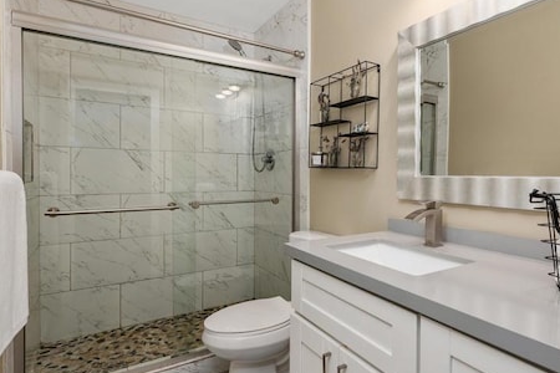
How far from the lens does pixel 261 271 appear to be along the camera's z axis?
2649mm

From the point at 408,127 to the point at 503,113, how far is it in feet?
1.37

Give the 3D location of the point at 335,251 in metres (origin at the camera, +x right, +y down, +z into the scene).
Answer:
(0.19, 0.22, 1.17)

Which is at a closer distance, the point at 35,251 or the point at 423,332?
the point at 423,332

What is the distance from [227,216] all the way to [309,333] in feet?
5.08

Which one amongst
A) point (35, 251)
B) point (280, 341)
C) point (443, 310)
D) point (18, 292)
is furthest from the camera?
point (35, 251)

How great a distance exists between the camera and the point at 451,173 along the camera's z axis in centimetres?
134

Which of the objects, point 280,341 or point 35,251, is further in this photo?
point 35,251

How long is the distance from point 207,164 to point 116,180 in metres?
0.57

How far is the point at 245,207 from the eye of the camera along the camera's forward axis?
2.67 m

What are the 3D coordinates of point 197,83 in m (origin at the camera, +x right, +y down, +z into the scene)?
(-0.55, -0.70, 2.42)

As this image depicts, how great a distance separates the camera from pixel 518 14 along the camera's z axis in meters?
1.08

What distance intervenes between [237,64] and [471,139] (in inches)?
60.3

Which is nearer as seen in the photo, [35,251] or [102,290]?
[35,251]

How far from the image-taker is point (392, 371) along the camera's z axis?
2.74ft

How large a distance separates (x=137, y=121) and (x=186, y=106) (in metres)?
0.32

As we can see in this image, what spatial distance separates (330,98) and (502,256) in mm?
1319

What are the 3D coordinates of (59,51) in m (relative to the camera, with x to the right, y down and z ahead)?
(-1.21, -0.76, 2.08)

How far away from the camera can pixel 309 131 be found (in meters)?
2.27

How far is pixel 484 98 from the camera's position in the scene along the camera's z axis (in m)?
1.22

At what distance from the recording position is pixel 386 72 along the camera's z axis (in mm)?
1640

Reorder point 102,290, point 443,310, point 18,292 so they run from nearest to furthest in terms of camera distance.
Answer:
point 443,310, point 18,292, point 102,290

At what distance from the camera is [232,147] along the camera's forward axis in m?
2.60
